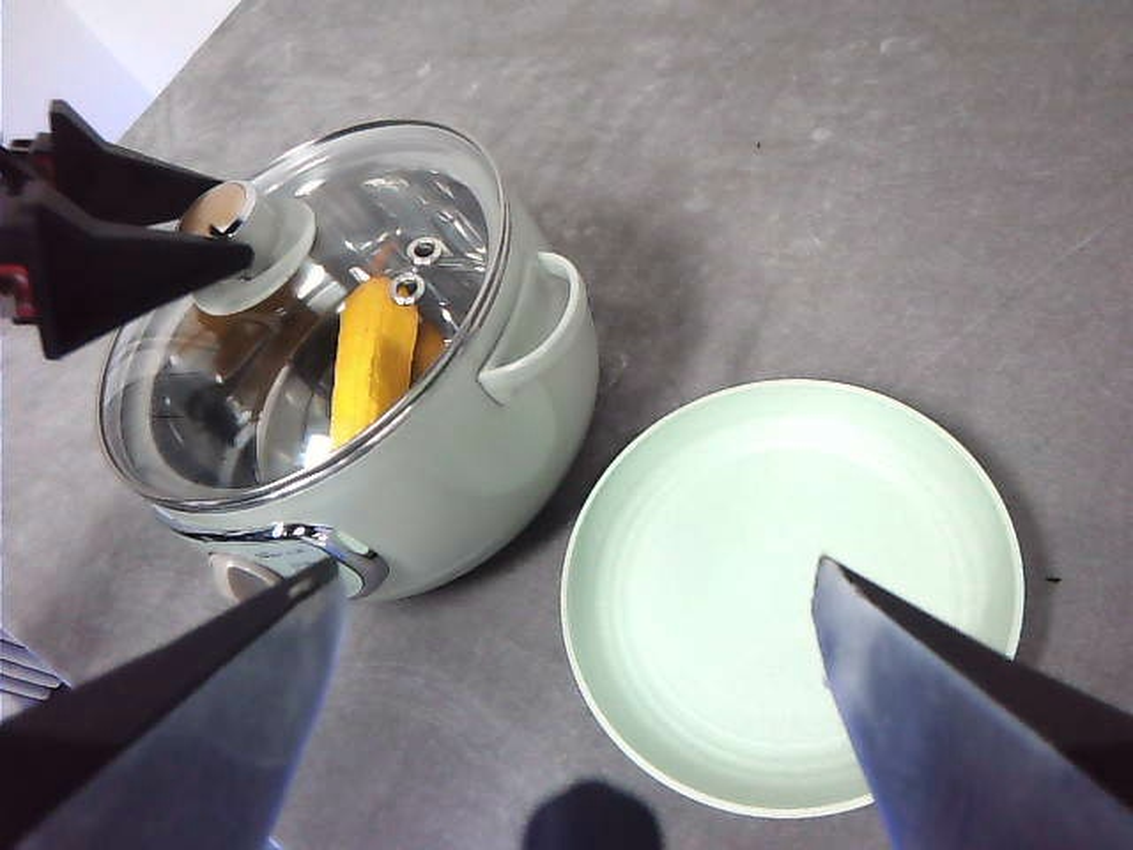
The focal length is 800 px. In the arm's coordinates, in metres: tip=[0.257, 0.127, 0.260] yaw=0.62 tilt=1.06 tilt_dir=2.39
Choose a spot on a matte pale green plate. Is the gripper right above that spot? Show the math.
Matte pale green plate: at (701, 535)
Spot straight below the gripper: (777, 846)
Offset right in the picture: about -0.016 m
Offset up in the picture: about 0.137 m
Picture right, in the arm's axes = (cos(yaw), sin(yaw)) = (cos(0.62), sin(0.62)) = (0.814, 0.581)
Picture up, in the arm's axes = (-sin(yaw), cos(yaw)) = (-0.581, 0.814)
Move = offset right * picture right + offset up * picture up = -0.016 * (0.814, 0.581) + 0.137 * (-0.581, 0.814) = (-0.093, 0.102) m
Goal = tip + move = (0.257, 0.127) + (-0.093, 0.102) = (0.164, 0.229) m
Distance to move = sqrt((-0.093)^2 + 0.102^2) = 0.138 m
Lined up (within 0.02 m)? 0.138 >= 0.02, so no
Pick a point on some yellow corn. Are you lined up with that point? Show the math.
Yellow corn: at (376, 326)
Spot straight below the gripper: (777, 846)
Offset right in the picture: about -0.177 m
Offset up in the picture: about 0.259 m
Picture right, in the arm's axes = (cos(yaw), sin(yaw)) = (cos(0.62), sin(0.62)) = (0.814, 0.581)
Picture up, in the arm's axes = (-sin(yaw), cos(yaw)) = (-0.581, 0.814)
Move = offset right * picture right + offset up * picture up = -0.177 * (0.814, 0.581) + 0.259 * (-0.581, 0.814) = (-0.295, 0.108) m
Goal = tip + move = (0.257, 0.127) + (-0.295, 0.108) = (-0.038, 0.235) m
Distance to move = sqrt((-0.295)^2 + 0.108^2) = 0.314 m
Lined up (within 0.02 m)? 0.314 >= 0.02, so no
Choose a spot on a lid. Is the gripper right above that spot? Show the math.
Lid: at (218, 381)
Spot straight below the gripper: (777, 846)
Offset right in the picture: about -0.264 m
Offset up in the picture: about 0.229 m
Picture right, in the arm's axes = (cos(yaw), sin(yaw)) = (cos(0.62), sin(0.62)) = (0.814, 0.581)
Picture up, in the arm's axes = (-sin(yaw), cos(yaw)) = (-0.581, 0.814)
Move = offset right * picture right + offset up * picture up = -0.264 * (0.814, 0.581) + 0.229 * (-0.581, 0.814) = (-0.348, 0.033) m
Goal = tip + move = (0.257, 0.127) + (-0.348, 0.033) = (-0.091, 0.160) m
Distance to move = sqrt((-0.348)^2 + 0.033^2) = 0.350 m
Lined up (within 0.02 m)? 0.350 >= 0.02, so no
